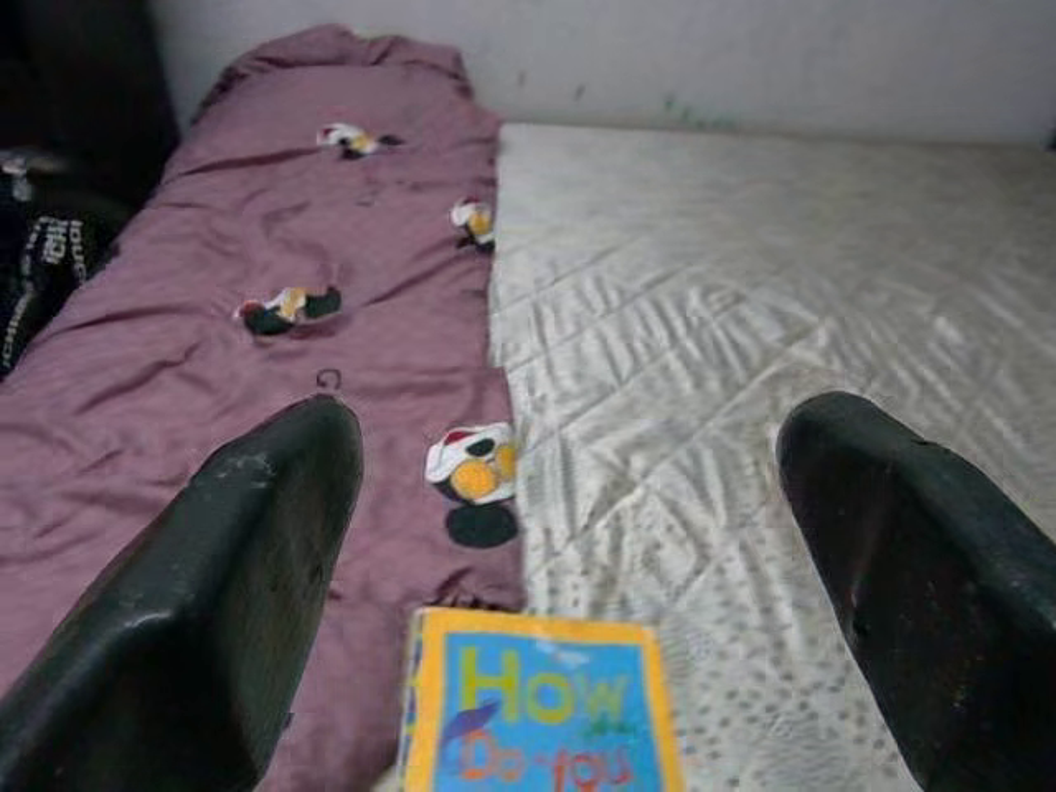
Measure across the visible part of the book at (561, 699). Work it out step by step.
Real size ≈ 15.8 cm
Edge pixels: (406, 699), (667, 699)
Apparent size = 667 - 406 = 261 px
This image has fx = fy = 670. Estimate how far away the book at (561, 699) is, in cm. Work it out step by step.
Distance = focal length × real size / apparent size = 670 × 15.8 / 261 = 40.6 cm
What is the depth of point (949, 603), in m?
0.07
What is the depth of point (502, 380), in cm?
62.6
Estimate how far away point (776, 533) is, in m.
0.53
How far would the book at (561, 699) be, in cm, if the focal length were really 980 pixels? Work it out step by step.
Distance = focal length × real size / apparent size = 980 × 15.8 / 261 = 59.3 cm
